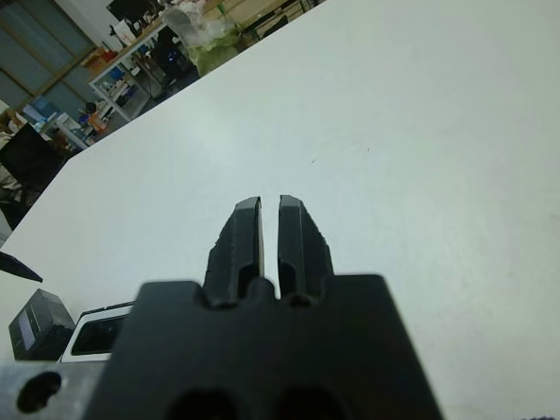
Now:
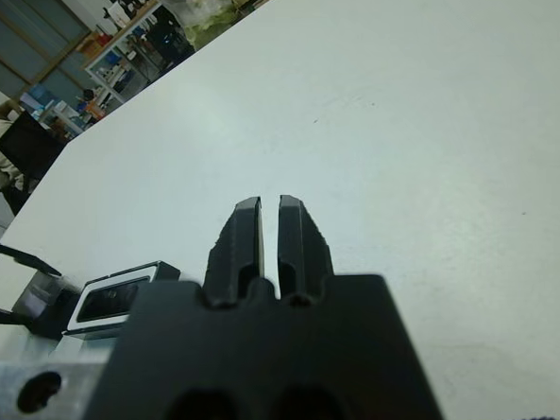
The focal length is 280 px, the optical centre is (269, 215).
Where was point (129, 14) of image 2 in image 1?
[135, 32]
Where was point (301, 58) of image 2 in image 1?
[304, 92]
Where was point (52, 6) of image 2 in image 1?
[59, 21]
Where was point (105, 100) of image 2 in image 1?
[107, 113]
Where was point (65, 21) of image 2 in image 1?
[71, 36]
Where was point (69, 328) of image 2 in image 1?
[63, 360]
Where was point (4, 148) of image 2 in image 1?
[4, 159]
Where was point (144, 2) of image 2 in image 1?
[150, 21]
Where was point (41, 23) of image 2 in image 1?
[47, 37]
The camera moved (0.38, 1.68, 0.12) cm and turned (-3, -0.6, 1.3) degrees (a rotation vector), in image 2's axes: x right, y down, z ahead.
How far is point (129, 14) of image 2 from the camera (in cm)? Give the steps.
In image 1: (135, 32)
Lens distortion: small
Without the rotation = (135, 32) rotated by (3, 0.6, -1.3) degrees = (129, 15)
Parallax in y = 15 - 14 = 1 px, too small to triangulate
Estimated depth ≈ 304.6 cm
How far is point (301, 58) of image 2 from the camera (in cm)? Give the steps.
In image 1: (304, 92)
Lens distortion: small
Without the rotation = (304, 92) rotated by (3, 0.6, -1.3) degrees = (305, 73)
Parallax in y = 73 - 58 = 15 px
Pixels from centre = 73 - 215 = -142 px
Depth = (focal length · move down - pixels from centre · move ahead) / parallax = (280 · 1.68 - (-142) · 0.12) / 15 = (470.4 - (-17.04)) / 15 = 487.44 / 15 = 32.5 cm
